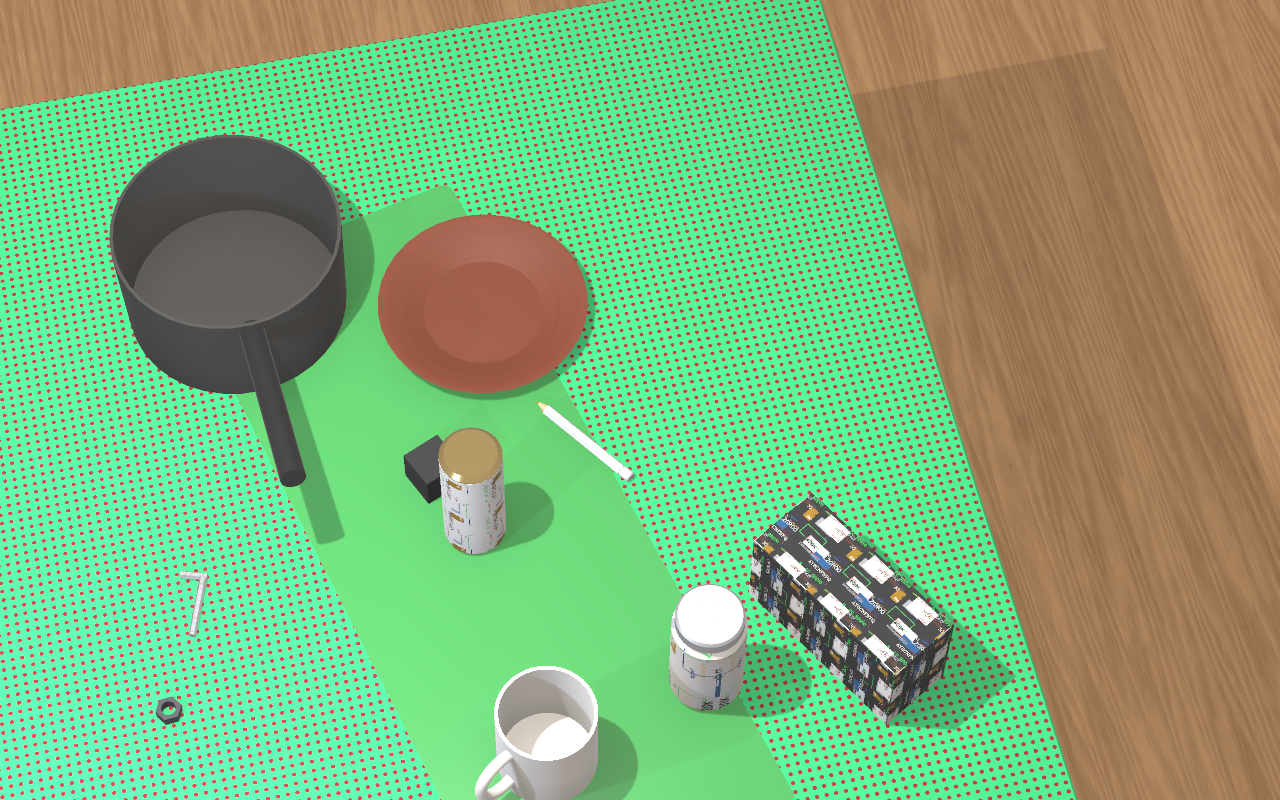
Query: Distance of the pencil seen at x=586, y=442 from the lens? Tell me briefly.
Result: The pencil seen at x=586, y=442 sits about 284 centimetres away.
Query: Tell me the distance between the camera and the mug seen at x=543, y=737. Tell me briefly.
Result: I'd estimate 271 centimetres.
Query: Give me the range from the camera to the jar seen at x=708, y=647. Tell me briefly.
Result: That's 262 centimetres.
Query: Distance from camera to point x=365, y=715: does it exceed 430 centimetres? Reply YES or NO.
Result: NO
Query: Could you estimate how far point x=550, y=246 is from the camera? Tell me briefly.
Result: Around 294 centimetres.
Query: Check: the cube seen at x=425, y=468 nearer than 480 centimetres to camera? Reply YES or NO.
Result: YES
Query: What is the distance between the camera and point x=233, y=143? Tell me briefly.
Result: 288 centimetres or so.
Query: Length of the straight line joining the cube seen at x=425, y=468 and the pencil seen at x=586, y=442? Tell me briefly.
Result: Estimated: 15 centimetres.
